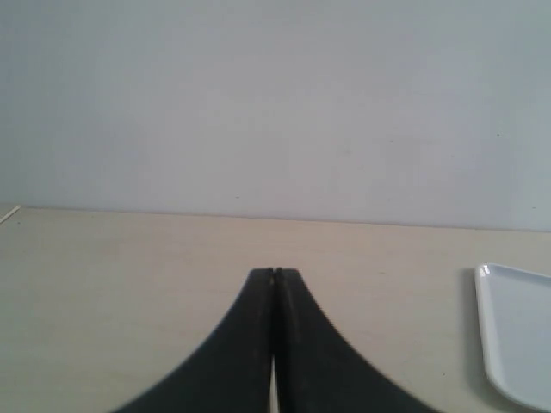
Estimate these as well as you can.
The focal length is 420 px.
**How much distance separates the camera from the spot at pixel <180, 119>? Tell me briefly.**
646 mm or so.

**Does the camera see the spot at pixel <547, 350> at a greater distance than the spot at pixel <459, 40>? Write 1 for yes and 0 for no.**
0

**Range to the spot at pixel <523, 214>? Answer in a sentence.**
It's about 715 mm away.

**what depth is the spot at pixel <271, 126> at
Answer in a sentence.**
I'd say 647 mm.

